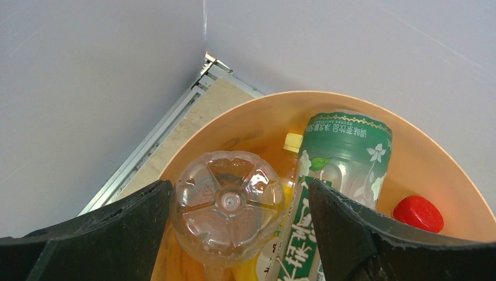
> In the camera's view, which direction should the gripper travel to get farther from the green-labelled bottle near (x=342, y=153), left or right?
Left
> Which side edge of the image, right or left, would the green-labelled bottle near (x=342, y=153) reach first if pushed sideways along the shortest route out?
Right
